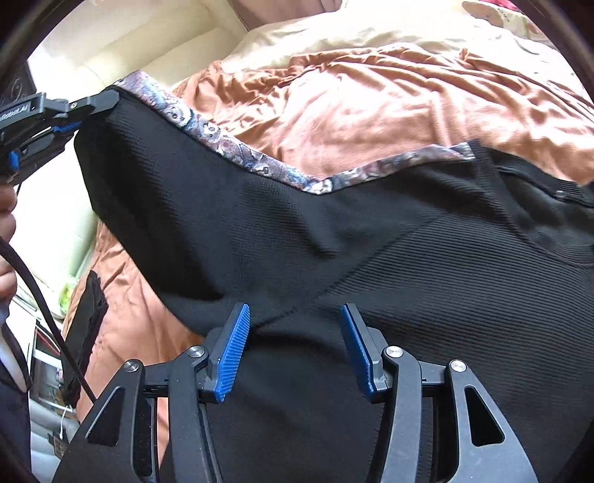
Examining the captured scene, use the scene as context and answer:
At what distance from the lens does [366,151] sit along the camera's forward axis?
24.2 cm

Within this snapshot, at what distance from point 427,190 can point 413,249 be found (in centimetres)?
6.4

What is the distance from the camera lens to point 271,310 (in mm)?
194

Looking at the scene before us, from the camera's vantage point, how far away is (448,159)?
0.591 ft

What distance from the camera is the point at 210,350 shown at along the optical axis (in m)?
0.078

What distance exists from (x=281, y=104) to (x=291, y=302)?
37.1cm

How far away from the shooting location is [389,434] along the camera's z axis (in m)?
0.042

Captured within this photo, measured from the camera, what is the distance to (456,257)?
0.146m

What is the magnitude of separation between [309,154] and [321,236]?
12.3 cm

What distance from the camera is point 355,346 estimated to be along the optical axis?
3.45 inches

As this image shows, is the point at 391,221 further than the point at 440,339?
Yes

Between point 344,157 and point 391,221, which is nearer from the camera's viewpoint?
point 391,221

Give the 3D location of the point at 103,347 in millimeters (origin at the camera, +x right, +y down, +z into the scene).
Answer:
(-315, 153, 266)

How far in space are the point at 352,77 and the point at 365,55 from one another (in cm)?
11.5

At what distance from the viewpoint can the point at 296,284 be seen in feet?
0.643

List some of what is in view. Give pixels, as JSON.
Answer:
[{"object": "black cable", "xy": [47, 313]}]

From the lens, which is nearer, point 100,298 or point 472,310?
point 472,310

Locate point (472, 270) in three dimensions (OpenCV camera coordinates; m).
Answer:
(0.126, 0.012, 0.135)
